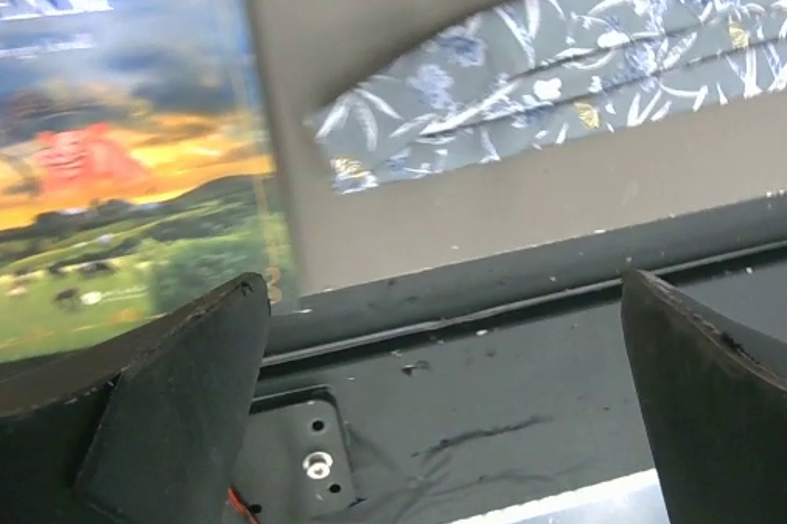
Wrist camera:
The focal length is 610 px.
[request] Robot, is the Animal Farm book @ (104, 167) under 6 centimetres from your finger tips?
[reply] nope
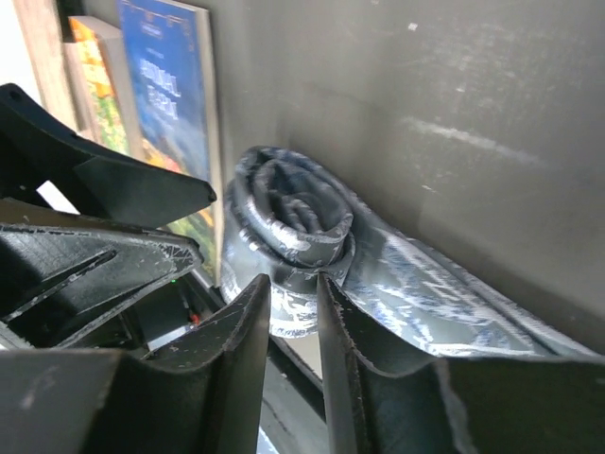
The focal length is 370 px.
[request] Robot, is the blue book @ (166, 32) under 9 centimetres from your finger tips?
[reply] nope
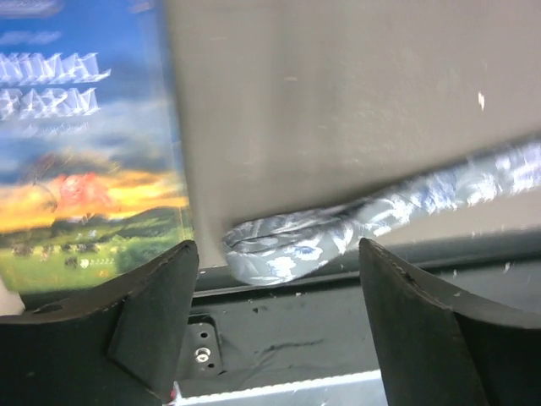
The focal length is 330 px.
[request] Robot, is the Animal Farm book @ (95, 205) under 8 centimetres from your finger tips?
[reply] nope
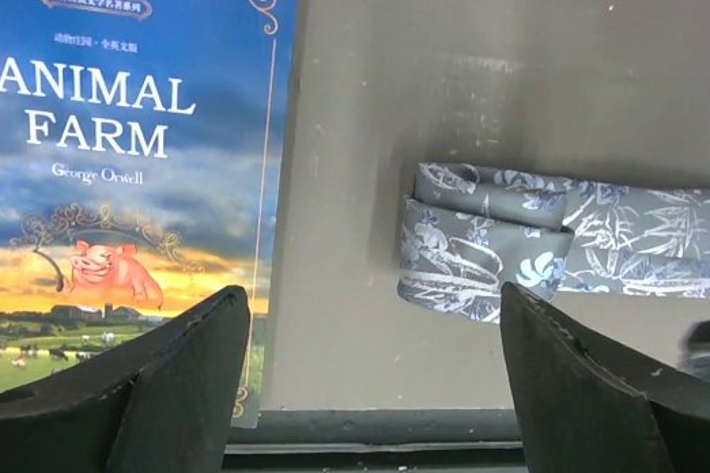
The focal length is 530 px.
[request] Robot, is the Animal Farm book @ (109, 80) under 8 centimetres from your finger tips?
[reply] nope
